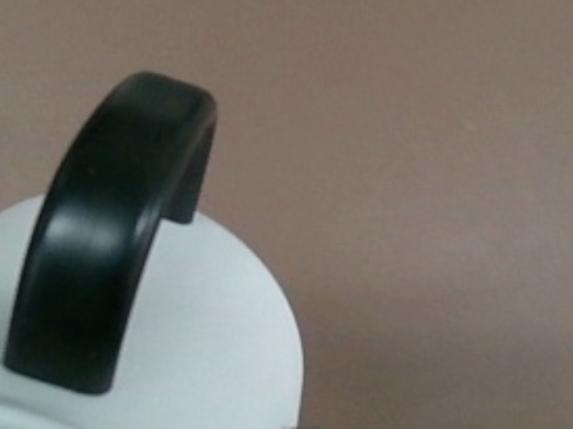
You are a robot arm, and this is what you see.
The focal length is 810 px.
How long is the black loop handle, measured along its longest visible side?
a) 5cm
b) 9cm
a
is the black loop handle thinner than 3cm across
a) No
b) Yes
b
